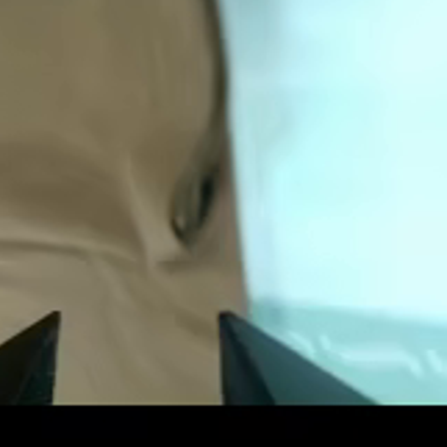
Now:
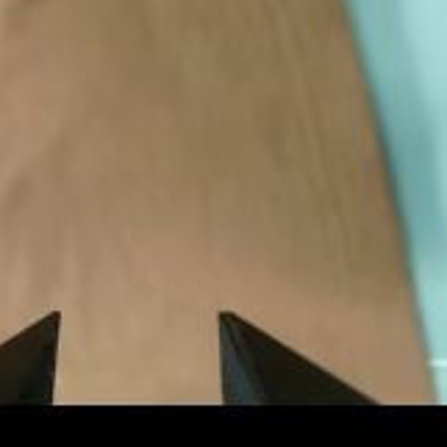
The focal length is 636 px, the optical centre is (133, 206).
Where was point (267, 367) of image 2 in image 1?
on the gripper
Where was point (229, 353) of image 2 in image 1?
on the gripper
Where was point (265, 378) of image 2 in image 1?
on the gripper
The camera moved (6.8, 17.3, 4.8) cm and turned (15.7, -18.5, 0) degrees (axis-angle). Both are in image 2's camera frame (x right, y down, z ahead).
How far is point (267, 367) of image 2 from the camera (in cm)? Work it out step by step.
Match in image 1: it moves with the camera, so can't triangulate
Depth: about 15.1 cm
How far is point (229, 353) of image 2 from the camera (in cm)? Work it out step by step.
Match in image 1: it moves with the camera, so can't triangulate
Depth: about 18.0 cm
